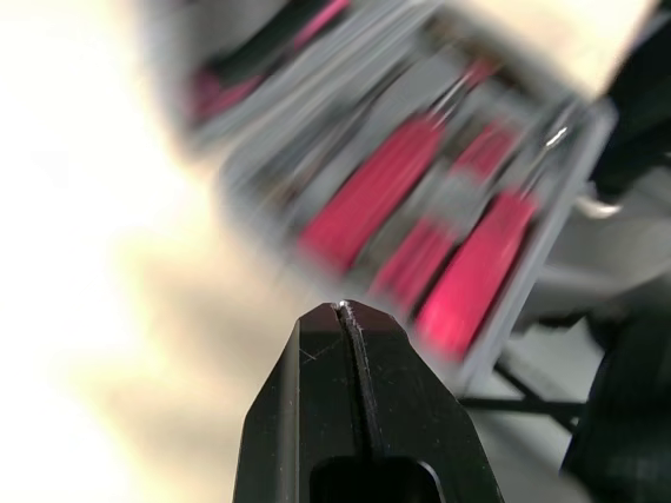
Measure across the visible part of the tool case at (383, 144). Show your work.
True span ≈ 14.6 cm
Edges: (267, 63), (545, 257)
Apparent span = √((545 − 267)² + (257 − 63)²) = 339 px
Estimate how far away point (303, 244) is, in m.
0.165
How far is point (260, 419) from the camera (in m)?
0.064
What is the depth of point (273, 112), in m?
0.197
